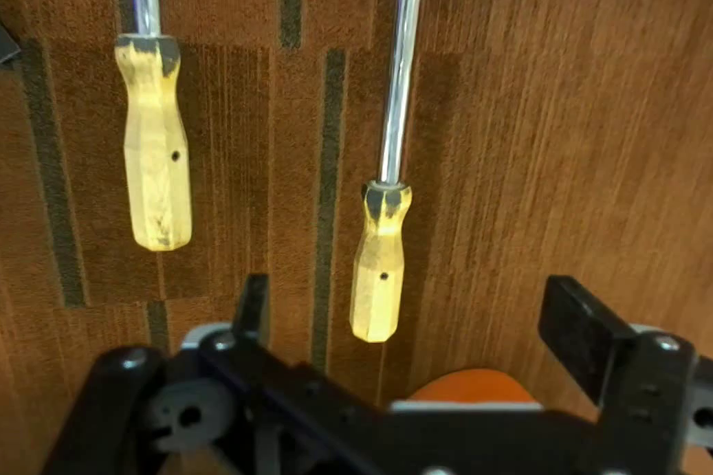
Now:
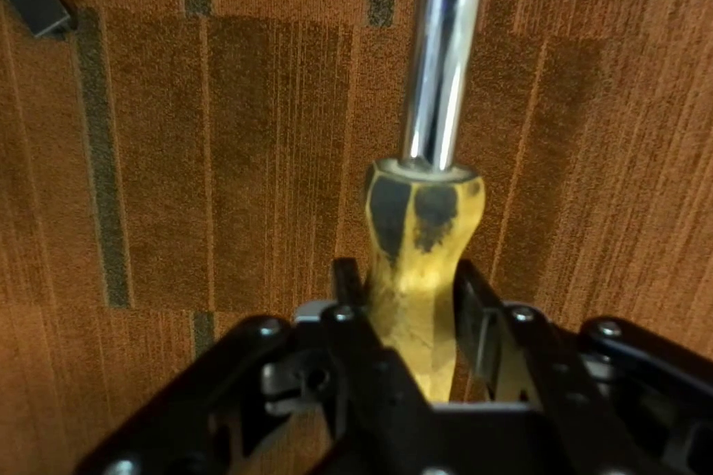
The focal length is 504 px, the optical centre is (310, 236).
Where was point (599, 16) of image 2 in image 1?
[455, 36]
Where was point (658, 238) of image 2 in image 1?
[513, 200]
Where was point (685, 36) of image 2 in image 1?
[517, 47]
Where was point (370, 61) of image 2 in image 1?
[284, 76]
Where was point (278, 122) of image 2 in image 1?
[211, 130]
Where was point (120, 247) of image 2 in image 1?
[73, 252]
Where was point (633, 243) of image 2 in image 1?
[496, 206]
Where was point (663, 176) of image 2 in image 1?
[511, 153]
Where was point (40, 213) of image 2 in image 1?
out of view
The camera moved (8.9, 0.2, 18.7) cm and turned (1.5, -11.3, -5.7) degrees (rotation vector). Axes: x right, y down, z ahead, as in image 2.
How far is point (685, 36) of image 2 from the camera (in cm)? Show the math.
Same point in image 1: (517, 47)
Lens distortion: small
Without the rotation = (517, 47) rotated by (-1.5, 11.3, 5.7) degrees = (662, 70)
Disparity in y = 70 − 36 = 34 px
Pixels from centre = 70 − 236 = -166 px
Depth = (focal length × move down − pixels from centre × move ahead) / disparity = (504 × 0.2 − (-166) × 18.7) / 34 = (100.8 − (-3104.2)) / 34 = 3205 / 34 = 94.3 cm
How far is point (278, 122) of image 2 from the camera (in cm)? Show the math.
Same point in image 1: (211, 130)
Lens distortion: small
Without the rotation = (211, 130) rotated by (-1.5, 11.3, 5.7) degrees = (322, 141)
Disparity in x = 322 − 278 = 44 px
Pixels from centre = 322 − 310 = 12 px
Depth = (focal length × move right − pixels from centre × move ahead) / disparity = (504 × 8.9 − 12 × 18.7) / 44 = (4485.6 − 224.4) / 44 = 4261.2 / 44 = 96.8 cm
